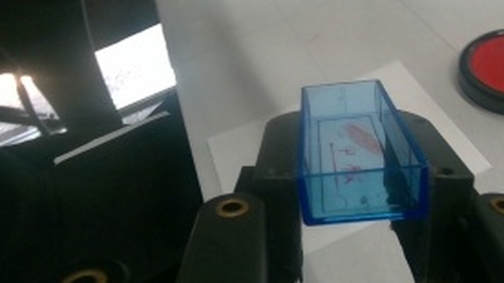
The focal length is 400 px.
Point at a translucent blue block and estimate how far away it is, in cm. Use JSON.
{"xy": [362, 165], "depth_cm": 8.4}
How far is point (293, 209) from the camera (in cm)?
7.7
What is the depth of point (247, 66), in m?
0.32
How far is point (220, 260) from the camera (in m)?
0.06
